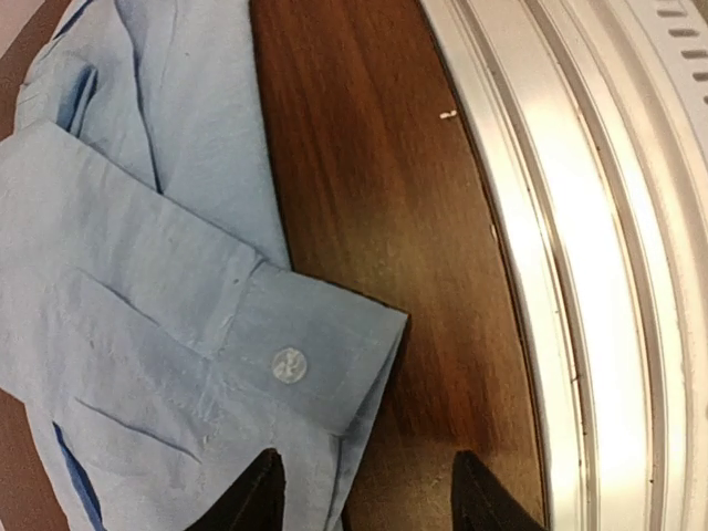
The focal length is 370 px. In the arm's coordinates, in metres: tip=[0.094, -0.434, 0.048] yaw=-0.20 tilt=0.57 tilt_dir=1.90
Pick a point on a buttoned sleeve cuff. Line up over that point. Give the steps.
Buttoned sleeve cuff: at (308, 343)
Spot straight below the gripper: (399, 426)
Offset right in the image: about -0.032 m
Offset up in the image: about 0.031 m
Image right, in the arm's axes = (cos(yaw), sin(yaw)) = (cos(-0.20), sin(-0.20)) = (0.980, -0.199)
Image up, in the arm's axes = (-sin(yaw), cos(yaw)) = (0.199, 0.980)
Move = offset right * image right + offset up * image up = -0.032 * (0.980, -0.199) + 0.031 * (0.199, 0.980) = (-0.025, 0.037) m
Goal = tip + move = (0.094, -0.434) + (-0.025, 0.037) = (0.069, -0.397) m
Distance to move = sqrt((-0.025)^2 + 0.037^2) = 0.045 m
Lined up before the move (within 0.02 m)? 0.045 >= 0.02, so no
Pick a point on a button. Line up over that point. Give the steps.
Button: at (289, 362)
Spot straight below the gripper: (399, 426)
Offset right in the image: about -0.039 m
Offset up in the image: about 0.024 m
Image right, in the arm's axes = (cos(yaw), sin(yaw)) = (cos(-0.20), sin(-0.20)) = (0.980, -0.199)
Image up, in the arm's axes = (-sin(yaw), cos(yaw)) = (0.199, 0.980)
Move = offset right * image right + offset up * image up = -0.039 * (0.980, -0.199) + 0.024 * (0.199, 0.980) = (-0.033, 0.031) m
Goal = tip + move = (0.094, -0.434) + (-0.033, 0.031) = (0.061, -0.403) m
Distance to move = sqrt((-0.033)^2 + 0.031^2) = 0.045 m
Lined up before the move (within 0.02 m)? 0.045 >= 0.02, so no
